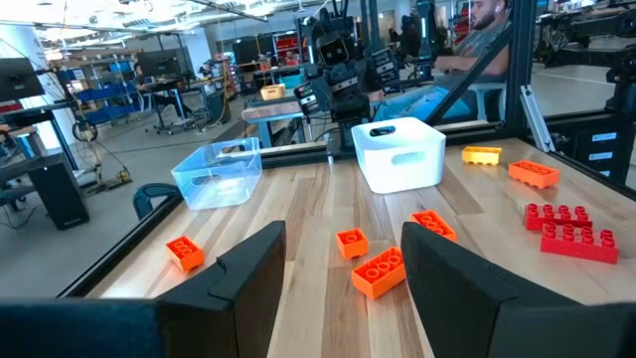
<question>Pulling a string tight with the red block at [572, 242] as the anchor and the orange-red block at [184, 252] as the far end, which way does it stretch in the image, right or left?</question>
<answer>left</answer>
<question>If the picture were mirrored horizontally, on which side of the red block at [572, 242] would the orange-red block at [184, 252] show up, left or right?</question>
<answer>right</answer>
